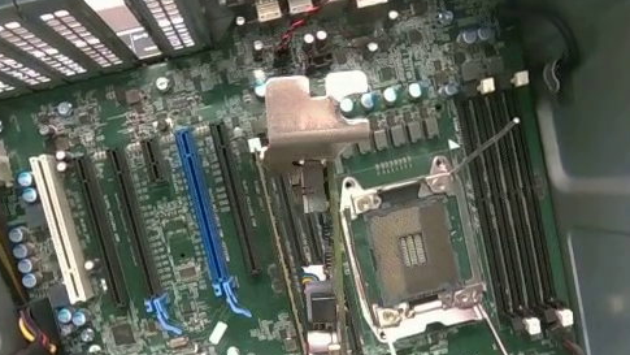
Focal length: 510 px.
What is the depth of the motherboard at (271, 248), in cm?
30.7
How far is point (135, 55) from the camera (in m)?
0.277
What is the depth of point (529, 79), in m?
0.305
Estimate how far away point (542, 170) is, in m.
0.309
